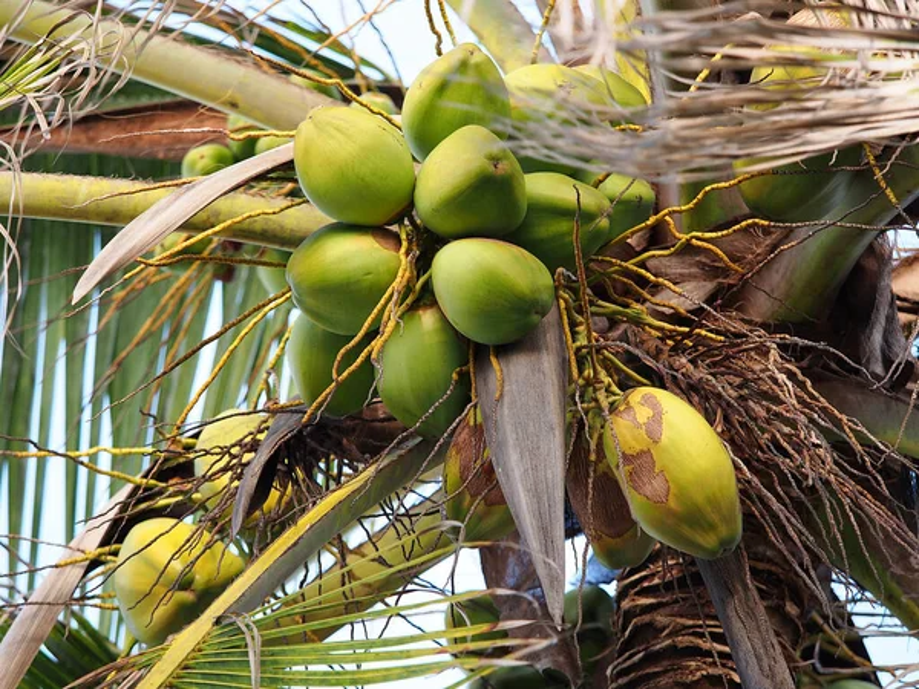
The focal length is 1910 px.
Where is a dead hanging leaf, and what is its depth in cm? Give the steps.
Pixel: (530, 444)
Edge pixels: (521, 340), (558, 622)
Size in the image = sqrt((558 - 521)^2 + (622 - 340)^2) = 284 px
Physical size ≈ 33.6 cm
Depth = focal length * physical size / size in the image = 1910 * 33.6 / 284 = 226.0 cm
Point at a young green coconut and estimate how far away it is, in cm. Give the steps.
Pixel: (674, 473)
Edge pixels: (627, 392), (723, 555)
Size in the image = sqrt((723 - 627)^2 + (555 - 392)^2) = 189 px
Physical size ≈ 22.8 cm
Depth = focal length * physical size / size in the image = 1910 * 22.8 / 189 = 230.4 cm
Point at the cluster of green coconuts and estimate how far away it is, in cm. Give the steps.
Pixel: (359, 265)
Edge pixels: (124, 614), (565, 68)
Size in the image = sqrt((565 - 124)^2 + (614 - 68)^2) = 702 px
Physical size ≈ 87.8 cm
Depth = focal length * physical size / size in the image = 1910 * 87.8 / 702 = 238.9 cm
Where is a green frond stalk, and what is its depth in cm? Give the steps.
Pixel: (365, 576)
Edge pixels: (264, 642), (441, 527)
Size in the image = sqrt((441 - 264)^2 + (642 - 527)^2) = 211 px
Physical size ≈ 30.6 cm
Depth = focal length * physical size / size in the image = 1910 * 30.6 / 211 = 277.0 cm
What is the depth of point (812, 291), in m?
2.720
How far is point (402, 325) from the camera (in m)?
2.355
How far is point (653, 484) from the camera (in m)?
2.297
